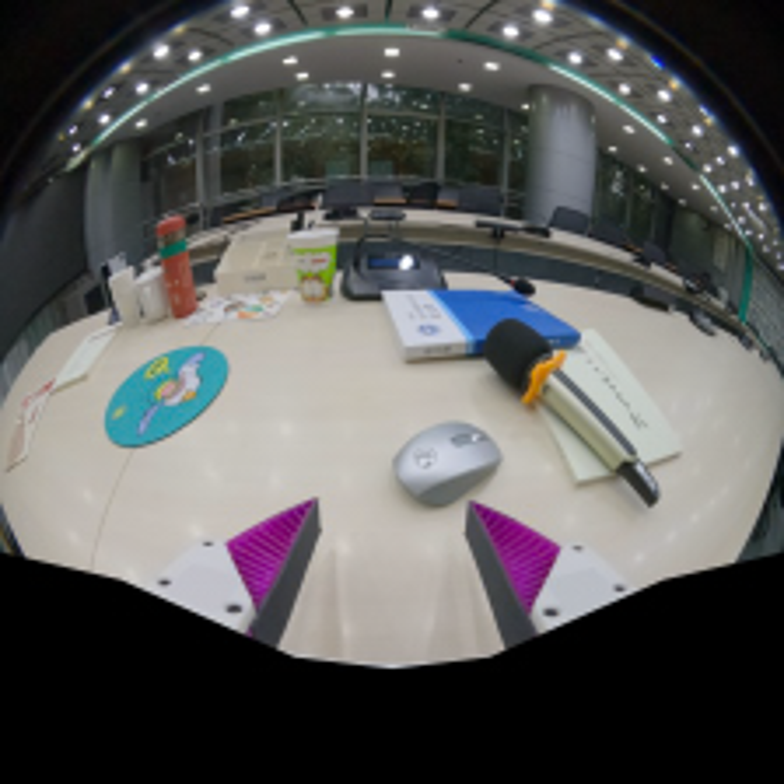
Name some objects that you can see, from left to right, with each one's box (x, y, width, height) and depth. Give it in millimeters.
round teal mouse pad: [105, 346, 123, 102]; 335 mm
red bottle: [158, 217, 38, 101]; 447 mm
beige box: [214, 231, 84, 67]; 607 mm
black office chair: [276, 189, 46, 25]; 2217 mm
green and white carton: [287, 228, 53, 73]; 466 mm
black conference phone: [340, 210, 108, 91]; 570 mm
blue and white book: [382, 290, 199, 70]; 431 mm
silver computer mouse: [392, 420, 108, 88]; 234 mm
black office chair: [406, 182, 32, 28]; 2423 mm
black office chair: [458, 186, 46, 31]; 2624 mm
microphone with black foam: [483, 318, 179, 190]; 322 mm
white paper notepad: [539, 329, 143, 154]; 393 mm
black office chair: [550, 206, 42, 28]; 2631 mm
black office chair: [588, 217, 42, 31]; 2846 mm

